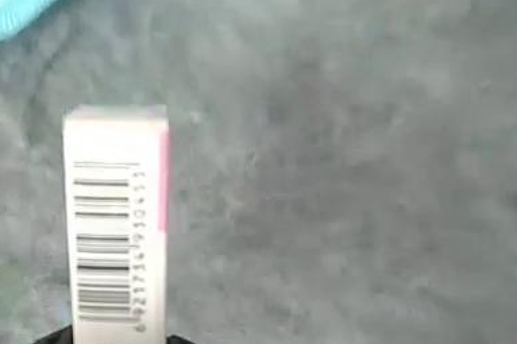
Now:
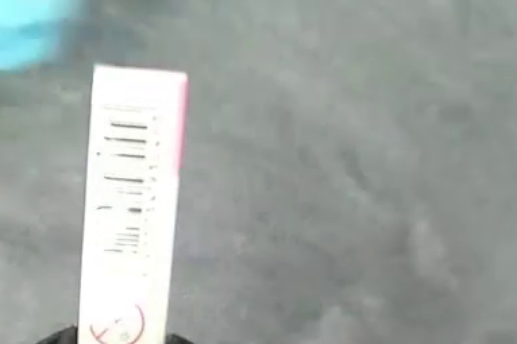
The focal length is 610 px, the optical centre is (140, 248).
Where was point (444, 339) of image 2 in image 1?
out of view
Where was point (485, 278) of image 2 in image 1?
out of view
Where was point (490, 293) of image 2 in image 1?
out of view
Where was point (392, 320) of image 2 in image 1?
out of view
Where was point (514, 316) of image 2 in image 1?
out of view
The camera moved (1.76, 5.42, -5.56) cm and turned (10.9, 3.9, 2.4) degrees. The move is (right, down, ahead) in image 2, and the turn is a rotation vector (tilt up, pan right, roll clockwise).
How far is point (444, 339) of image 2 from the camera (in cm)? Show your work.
In image 1: out of view, so can't triangulate
Estimated depth ≈ 25.1 cm
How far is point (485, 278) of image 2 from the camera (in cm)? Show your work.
In image 1: out of view, so can't triangulate
Estimated depth ≈ 25.4 cm
